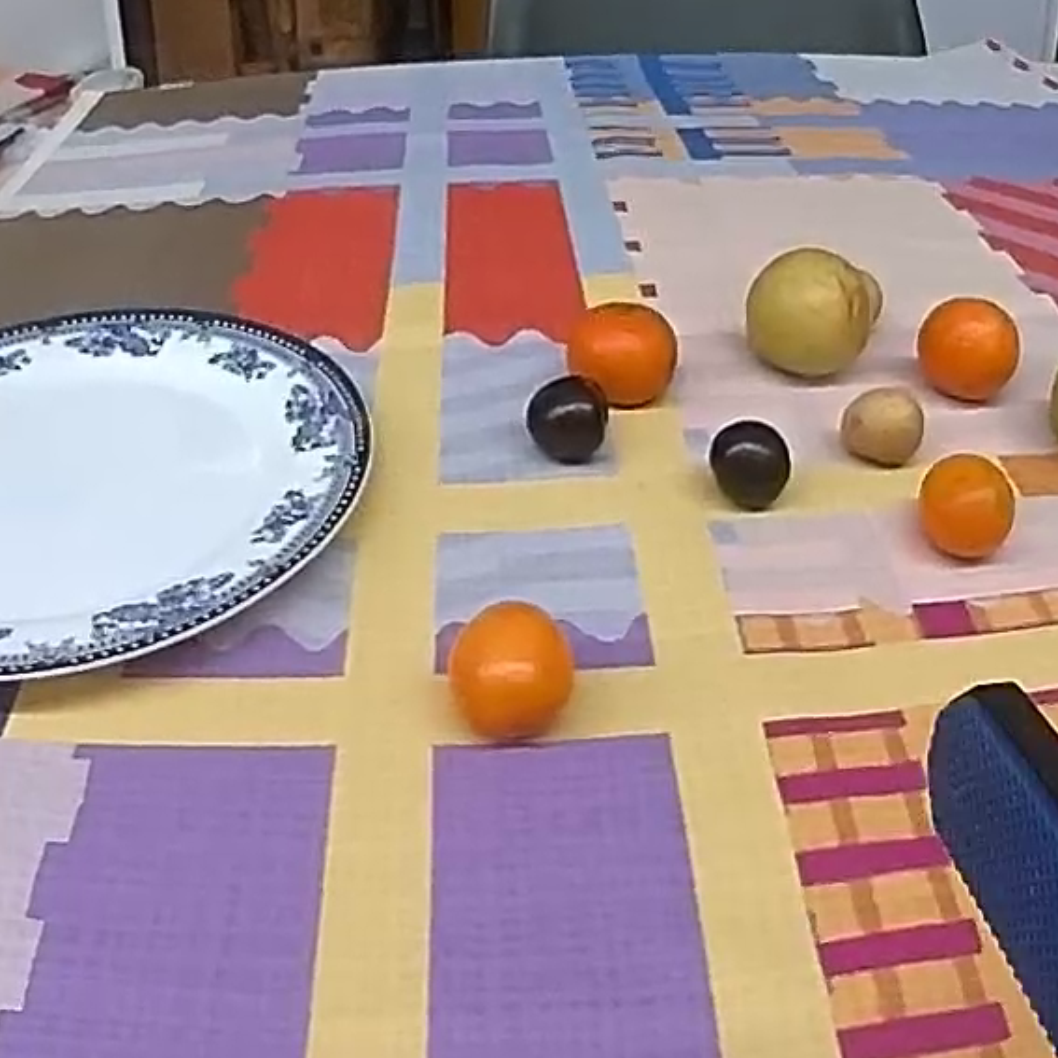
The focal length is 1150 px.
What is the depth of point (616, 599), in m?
0.33
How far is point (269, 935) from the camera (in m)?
0.23
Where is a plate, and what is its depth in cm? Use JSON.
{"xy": [40, 499], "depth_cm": 37.6}
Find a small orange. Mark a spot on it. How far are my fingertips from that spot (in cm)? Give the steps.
Where the fingertips would meet: pixel (454, 665), depth ~ 13.1 cm
Small orange: pixel (506, 659), depth ~ 27.7 cm
Forward = object depth - fingertip depth = 27.7 - 13.1 = 14.6 cm
Right of the fingertips ~ 1.3 cm
Down from the fingertips ~ 3.8 cm
Total distance = sqrt(forward**2 + right**2 + down**2) = sqrt(14.6**2 + 1.3**2 + 3.8**2) = 15.1 cm
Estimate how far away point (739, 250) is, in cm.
53.8
